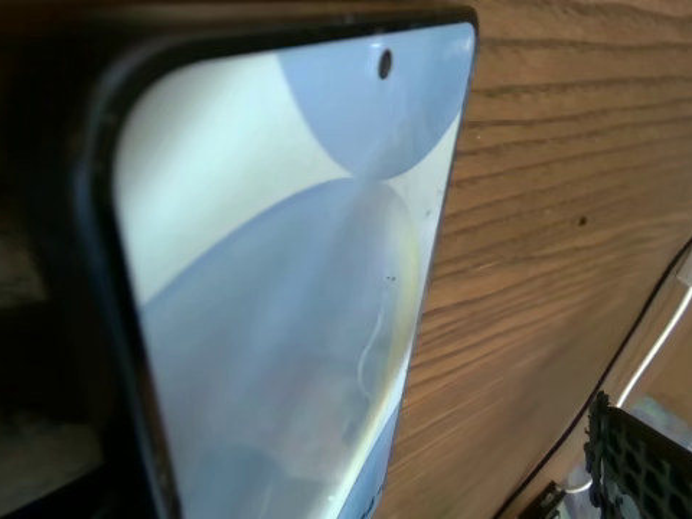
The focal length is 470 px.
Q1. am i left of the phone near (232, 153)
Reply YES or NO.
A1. NO.

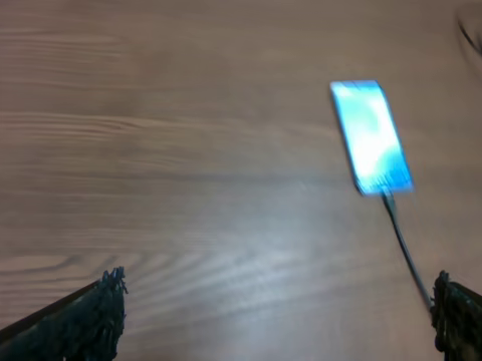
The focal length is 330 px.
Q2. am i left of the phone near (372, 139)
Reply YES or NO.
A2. YES.

